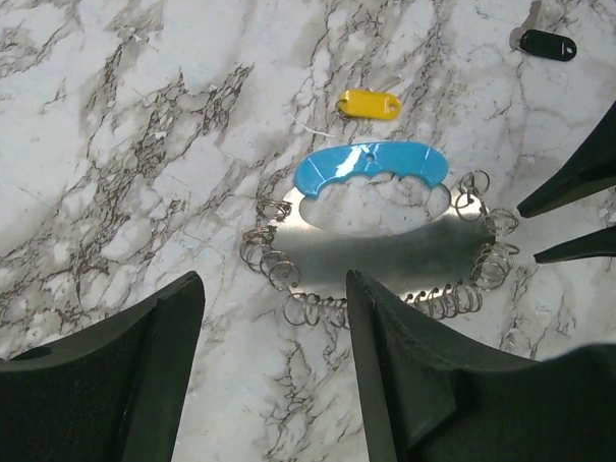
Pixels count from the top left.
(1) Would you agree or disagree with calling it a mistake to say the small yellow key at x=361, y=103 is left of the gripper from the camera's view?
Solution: Agree.
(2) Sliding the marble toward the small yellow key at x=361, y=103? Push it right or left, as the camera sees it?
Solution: Right.
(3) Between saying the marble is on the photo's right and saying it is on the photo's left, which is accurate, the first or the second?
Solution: The second.
